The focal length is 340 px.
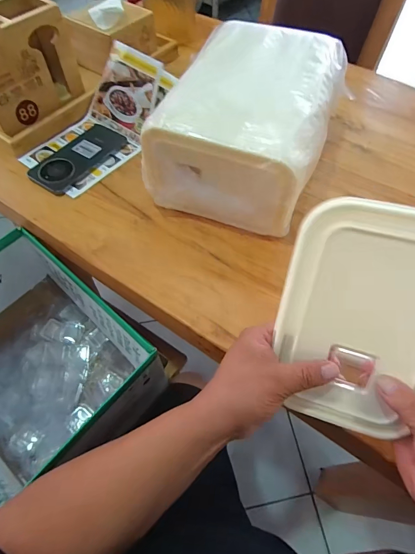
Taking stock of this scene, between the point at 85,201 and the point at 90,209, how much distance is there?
0.058ft

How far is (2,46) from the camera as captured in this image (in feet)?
1.559

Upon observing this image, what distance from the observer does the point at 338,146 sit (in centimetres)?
58.5

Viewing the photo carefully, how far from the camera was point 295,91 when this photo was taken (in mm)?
423

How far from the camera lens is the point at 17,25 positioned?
1.560 ft

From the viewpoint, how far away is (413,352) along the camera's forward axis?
0.267m

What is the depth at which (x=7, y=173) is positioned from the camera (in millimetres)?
521

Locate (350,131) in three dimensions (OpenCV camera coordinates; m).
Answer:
(0.259, -0.264, 0.607)

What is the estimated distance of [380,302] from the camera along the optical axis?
0.871 ft

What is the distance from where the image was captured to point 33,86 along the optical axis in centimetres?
53.7

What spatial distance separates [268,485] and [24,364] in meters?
0.768

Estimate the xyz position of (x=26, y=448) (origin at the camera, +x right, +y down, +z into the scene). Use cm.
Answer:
(-28.5, 27.1, 53.9)

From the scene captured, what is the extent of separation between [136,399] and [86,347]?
214mm

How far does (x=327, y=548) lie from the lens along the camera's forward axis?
904 mm

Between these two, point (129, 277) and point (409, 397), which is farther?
point (129, 277)

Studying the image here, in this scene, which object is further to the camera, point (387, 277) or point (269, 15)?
point (269, 15)

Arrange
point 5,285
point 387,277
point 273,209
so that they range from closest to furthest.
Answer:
1. point 387,277
2. point 273,209
3. point 5,285

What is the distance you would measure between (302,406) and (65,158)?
1.632 ft

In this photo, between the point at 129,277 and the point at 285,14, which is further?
the point at 285,14

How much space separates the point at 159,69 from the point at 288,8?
863 millimetres

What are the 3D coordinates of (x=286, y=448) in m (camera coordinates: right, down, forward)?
(0.237, 0.512, 1.016)

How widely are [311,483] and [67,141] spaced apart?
1.071 m

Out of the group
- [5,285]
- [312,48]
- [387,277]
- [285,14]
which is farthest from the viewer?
[285,14]
